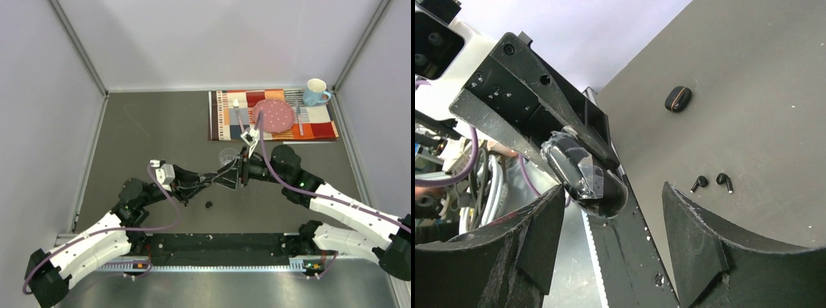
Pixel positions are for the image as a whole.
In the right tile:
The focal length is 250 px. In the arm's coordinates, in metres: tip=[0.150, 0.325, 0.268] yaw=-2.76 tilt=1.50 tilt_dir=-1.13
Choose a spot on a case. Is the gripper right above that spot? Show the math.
Case: at (678, 99)
Spot straight below the gripper: (614, 190)
Gap right in the image ≈ -0.029 m (measured in the arm's xy plane; from this camera angle, the point appears right of the landing spot)
Gap up in the image ≈ 0.288 m
Image right, in the arm's axes = (cos(yaw), sin(yaw)) = (cos(-2.76), sin(-2.76)) = (-0.928, -0.372)
Image up, in the arm's axes = (-sin(yaw), cos(yaw)) = (0.372, -0.928)
Move = gap right × image right + gap up × image up = -0.029 × (-0.928, -0.372) + 0.288 × (0.372, -0.928) = (0.134, -0.256) m
Goal = tip + move = (0.150, 0.325) + (0.134, -0.256) = (0.284, 0.069) m
Distance to move = √(0.134² + (-0.256)²) = 0.289 m
Lined up (within 0.02 m)? 0.289 ≥ 0.02, so no
